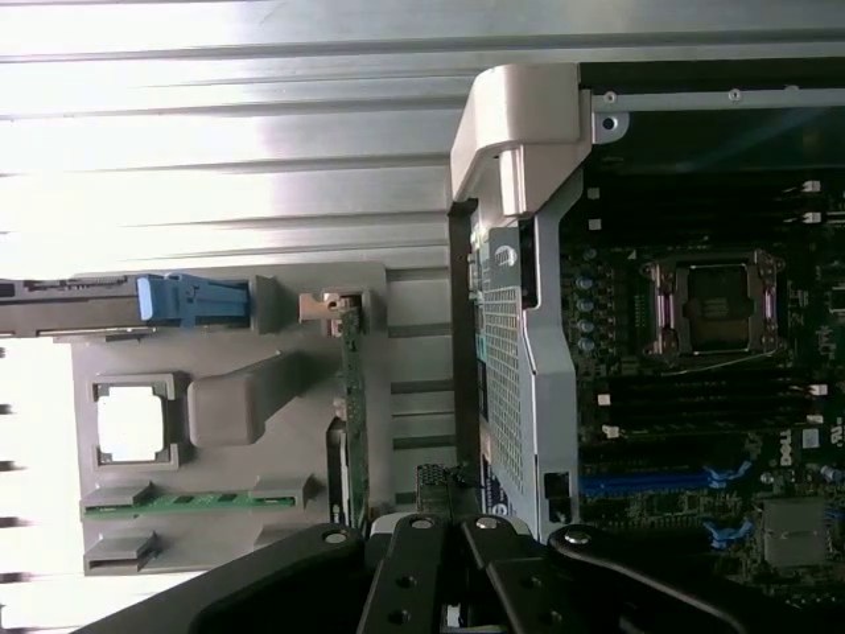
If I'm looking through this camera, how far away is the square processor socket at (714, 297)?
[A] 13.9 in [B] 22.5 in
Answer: A
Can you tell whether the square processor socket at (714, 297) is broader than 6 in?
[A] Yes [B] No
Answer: B
